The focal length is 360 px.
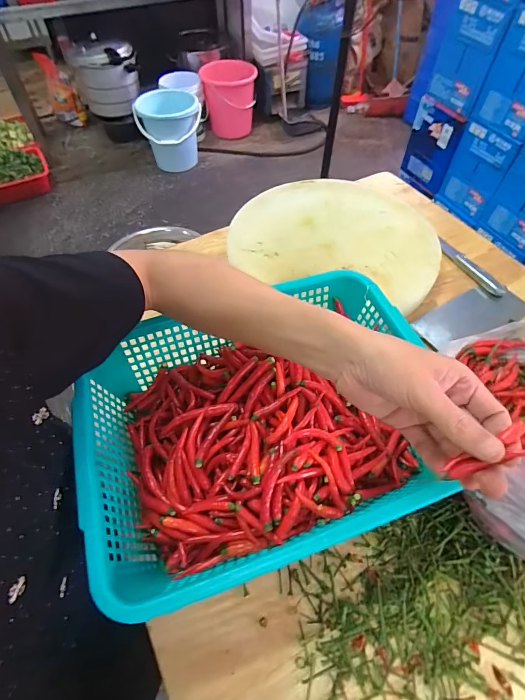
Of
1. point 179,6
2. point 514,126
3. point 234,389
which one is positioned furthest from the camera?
point 179,6

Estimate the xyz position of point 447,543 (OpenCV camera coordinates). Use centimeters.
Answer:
(20.5, 21.4, 40.1)

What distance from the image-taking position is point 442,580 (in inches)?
15.07

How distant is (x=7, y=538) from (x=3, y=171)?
2.304 meters

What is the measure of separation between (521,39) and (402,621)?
1.492 metres

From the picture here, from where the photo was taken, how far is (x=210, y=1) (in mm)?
2056

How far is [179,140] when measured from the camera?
2.036 metres

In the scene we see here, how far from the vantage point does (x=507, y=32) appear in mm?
1075

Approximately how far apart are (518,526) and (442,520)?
0.083 m

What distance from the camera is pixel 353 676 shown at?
1.131ft

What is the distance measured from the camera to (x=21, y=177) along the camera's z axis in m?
1.935

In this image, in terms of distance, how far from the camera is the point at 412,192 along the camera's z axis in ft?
2.581

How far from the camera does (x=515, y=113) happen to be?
3.735 feet

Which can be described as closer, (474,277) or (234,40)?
(474,277)

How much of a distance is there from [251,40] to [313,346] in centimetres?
269.0

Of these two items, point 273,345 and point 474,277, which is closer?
point 273,345

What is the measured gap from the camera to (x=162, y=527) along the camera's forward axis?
1.186 feet

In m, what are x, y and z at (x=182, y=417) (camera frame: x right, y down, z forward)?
(-0.095, 0.080, 0.427)

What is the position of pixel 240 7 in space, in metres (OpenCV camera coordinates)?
(-0.129, -1.970, 2.081)

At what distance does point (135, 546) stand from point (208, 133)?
2541 millimetres

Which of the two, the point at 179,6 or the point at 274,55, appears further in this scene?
the point at 274,55

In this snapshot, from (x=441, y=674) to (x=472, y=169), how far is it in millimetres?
1509

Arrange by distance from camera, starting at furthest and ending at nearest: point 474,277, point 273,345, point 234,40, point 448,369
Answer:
point 234,40 → point 474,277 → point 273,345 → point 448,369
